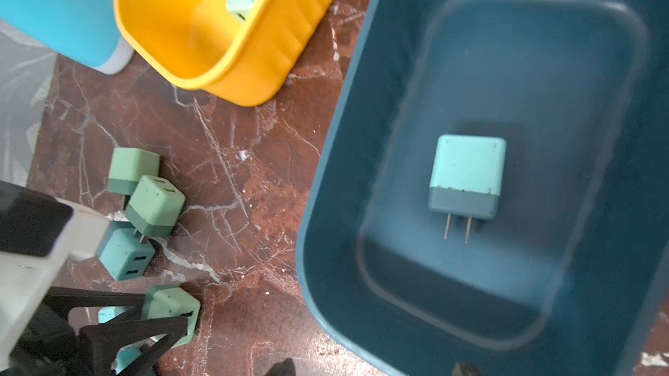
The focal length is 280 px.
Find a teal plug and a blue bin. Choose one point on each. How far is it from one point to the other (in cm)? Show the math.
Teal plug: at (465, 184), depth: about 16.7 cm
Blue bin: at (601, 67), depth: about 16.8 cm
Gap across the image: about 10.7 cm
Depth gap = 16.8 - 16.7 = 0.1 cm
Distance = sqrt(gap across the image^2 + depth gap^2) = sqrt(10.7^2 + 0.1^2) = 10.7 cm
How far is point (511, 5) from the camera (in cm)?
18.6
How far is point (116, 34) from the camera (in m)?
0.31
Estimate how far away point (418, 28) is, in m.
0.20
